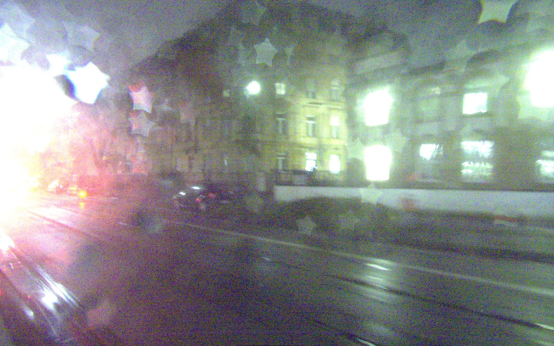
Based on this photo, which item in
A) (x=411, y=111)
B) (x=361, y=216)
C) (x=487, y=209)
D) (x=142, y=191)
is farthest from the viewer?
(x=142, y=191)

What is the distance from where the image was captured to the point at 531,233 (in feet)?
22.2

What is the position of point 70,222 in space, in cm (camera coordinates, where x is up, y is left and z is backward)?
(-173, 715, -1020)

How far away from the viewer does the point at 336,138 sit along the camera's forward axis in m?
32.9

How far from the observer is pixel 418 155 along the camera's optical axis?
57.8 ft

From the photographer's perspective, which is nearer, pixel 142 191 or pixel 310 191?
pixel 310 191

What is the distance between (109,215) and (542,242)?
14.3 metres

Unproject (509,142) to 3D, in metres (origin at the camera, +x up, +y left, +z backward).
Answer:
(1.45, -12.00, -14.58)

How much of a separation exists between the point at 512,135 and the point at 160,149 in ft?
117

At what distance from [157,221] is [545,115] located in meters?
18.2

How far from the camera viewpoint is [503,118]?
14.8 metres

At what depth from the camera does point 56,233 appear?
25.8 feet

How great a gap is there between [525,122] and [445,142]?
11.5 feet

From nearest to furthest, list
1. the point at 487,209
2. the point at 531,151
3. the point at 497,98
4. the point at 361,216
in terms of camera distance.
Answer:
the point at 361,216, the point at 487,209, the point at 531,151, the point at 497,98

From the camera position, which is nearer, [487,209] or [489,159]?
[487,209]

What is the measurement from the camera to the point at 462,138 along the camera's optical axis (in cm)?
1598

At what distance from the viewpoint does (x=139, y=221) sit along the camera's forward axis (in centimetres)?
1062

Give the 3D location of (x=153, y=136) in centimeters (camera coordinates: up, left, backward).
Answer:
(479, 1661, -4004)

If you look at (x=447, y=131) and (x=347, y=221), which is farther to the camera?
(x=447, y=131)

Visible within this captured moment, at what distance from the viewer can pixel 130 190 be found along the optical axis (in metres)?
30.5

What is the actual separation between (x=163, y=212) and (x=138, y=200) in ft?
27.2

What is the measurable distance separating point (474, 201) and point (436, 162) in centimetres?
702

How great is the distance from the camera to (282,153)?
28.5m
